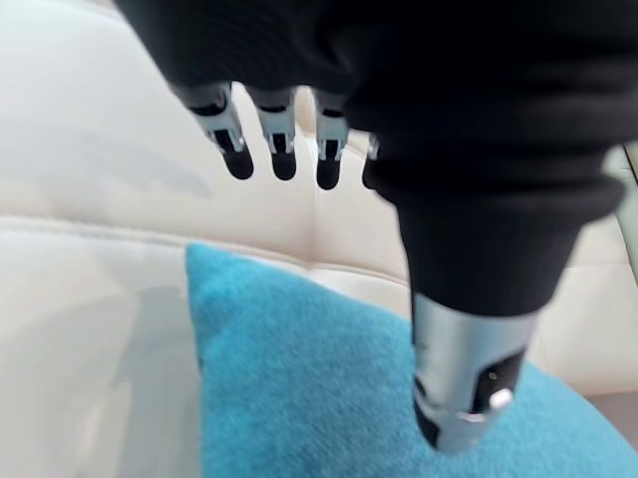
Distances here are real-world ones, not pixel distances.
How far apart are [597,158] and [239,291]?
0.14 m

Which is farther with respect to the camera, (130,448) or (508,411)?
(130,448)

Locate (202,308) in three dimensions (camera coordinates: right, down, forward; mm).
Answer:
(-66, 32, 161)

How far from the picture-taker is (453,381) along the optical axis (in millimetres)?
73

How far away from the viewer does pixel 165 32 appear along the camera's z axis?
62 millimetres

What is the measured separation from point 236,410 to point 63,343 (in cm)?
11.9

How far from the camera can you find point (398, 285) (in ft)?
1.43

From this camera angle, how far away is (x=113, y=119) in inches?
8.54

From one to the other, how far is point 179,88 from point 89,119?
0.563 feet

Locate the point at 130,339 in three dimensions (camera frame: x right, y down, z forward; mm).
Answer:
(-124, 57, 190)

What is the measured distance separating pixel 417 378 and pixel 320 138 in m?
0.14

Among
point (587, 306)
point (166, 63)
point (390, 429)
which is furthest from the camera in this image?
point (587, 306)

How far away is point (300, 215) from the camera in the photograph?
0.34 m

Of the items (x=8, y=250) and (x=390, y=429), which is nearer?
(x=390, y=429)

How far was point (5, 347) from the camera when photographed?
15.1 centimetres

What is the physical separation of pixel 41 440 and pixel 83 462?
0.02 meters

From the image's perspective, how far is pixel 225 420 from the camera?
12.4 centimetres

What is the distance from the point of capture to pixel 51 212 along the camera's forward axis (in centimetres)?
18.0

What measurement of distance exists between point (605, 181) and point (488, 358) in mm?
42

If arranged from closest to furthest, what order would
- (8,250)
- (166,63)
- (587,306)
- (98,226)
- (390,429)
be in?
(166,63) < (390,429) < (8,250) < (98,226) < (587,306)

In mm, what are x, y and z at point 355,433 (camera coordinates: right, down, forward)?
(11, 71, 115)

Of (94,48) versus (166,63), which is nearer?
(166,63)

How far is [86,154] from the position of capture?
200mm
